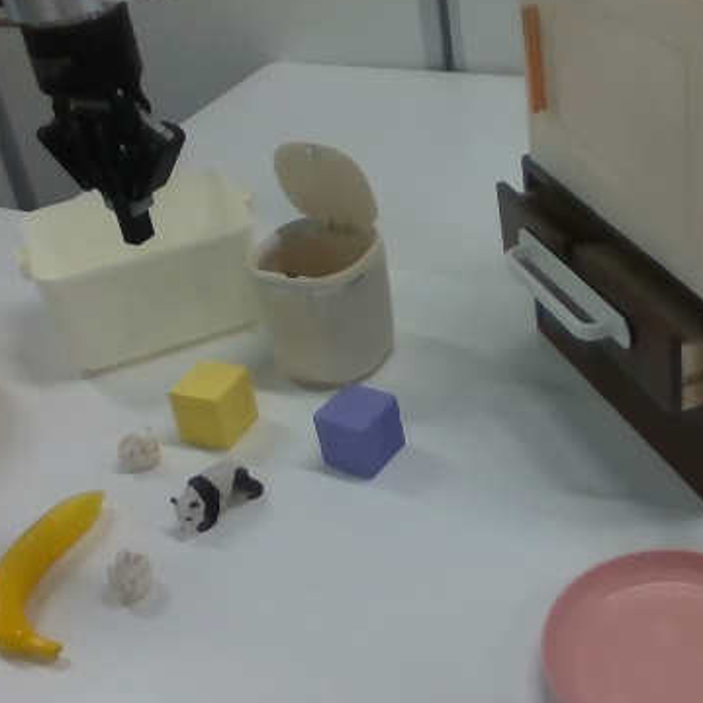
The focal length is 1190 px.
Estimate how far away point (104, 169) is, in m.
0.885
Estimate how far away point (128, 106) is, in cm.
84.0
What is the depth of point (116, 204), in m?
0.898
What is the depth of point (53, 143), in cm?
89.7
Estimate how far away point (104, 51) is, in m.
0.818
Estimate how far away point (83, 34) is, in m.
0.806
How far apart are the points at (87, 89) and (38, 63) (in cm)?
3.9
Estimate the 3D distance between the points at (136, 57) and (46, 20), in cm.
6.6
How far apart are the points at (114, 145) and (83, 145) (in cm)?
3.0
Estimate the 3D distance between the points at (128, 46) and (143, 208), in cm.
12.7
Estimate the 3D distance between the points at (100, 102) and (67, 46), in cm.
5.3
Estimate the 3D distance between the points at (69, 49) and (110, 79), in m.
0.034
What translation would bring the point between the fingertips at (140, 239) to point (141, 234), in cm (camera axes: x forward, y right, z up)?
-1.5, 0.5, 0.3
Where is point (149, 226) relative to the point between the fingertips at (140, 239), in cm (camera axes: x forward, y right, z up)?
-1.1, 1.0, 1.0
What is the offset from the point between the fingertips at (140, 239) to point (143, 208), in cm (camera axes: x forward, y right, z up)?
-1.9, 0.7, 2.2
